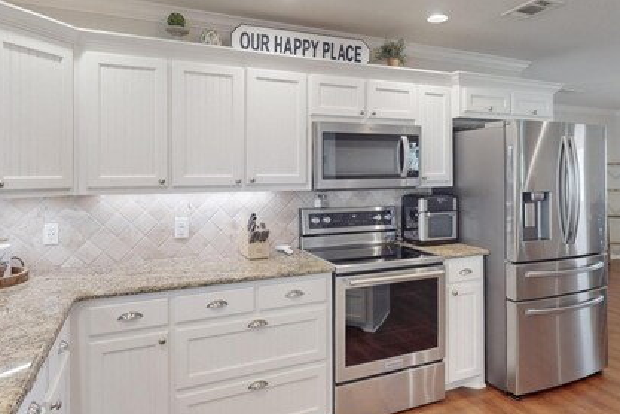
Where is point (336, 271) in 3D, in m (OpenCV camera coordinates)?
(0.16, 0.36, 2.53)

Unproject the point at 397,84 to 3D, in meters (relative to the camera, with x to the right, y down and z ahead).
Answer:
(0.63, -0.88, 3.01)

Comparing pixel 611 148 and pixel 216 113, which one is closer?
pixel 216 113

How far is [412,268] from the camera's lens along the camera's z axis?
8.81 ft

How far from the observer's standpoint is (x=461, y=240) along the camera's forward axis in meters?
3.18

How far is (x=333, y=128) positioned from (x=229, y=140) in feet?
2.16

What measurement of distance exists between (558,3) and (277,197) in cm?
218

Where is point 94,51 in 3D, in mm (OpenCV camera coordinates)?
(-1136, -835, 2376)

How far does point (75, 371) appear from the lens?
211 cm

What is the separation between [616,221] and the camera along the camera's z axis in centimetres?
678

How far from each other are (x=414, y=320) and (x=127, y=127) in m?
2.02

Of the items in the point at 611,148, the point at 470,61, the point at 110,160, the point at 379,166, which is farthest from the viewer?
the point at 611,148

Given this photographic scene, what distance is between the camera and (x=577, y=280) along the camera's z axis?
294 cm

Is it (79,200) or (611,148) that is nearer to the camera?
(79,200)

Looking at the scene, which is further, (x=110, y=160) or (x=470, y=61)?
(x=470, y=61)

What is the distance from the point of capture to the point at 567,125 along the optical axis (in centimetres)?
285

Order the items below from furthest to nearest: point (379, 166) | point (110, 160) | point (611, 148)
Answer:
point (611, 148)
point (379, 166)
point (110, 160)

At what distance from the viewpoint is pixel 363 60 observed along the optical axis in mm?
2991

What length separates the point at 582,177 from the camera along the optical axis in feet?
9.53

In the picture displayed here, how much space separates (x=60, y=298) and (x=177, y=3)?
177 centimetres

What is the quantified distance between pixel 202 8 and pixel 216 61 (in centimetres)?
43

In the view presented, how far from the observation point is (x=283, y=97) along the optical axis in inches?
108

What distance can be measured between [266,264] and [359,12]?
5.59ft
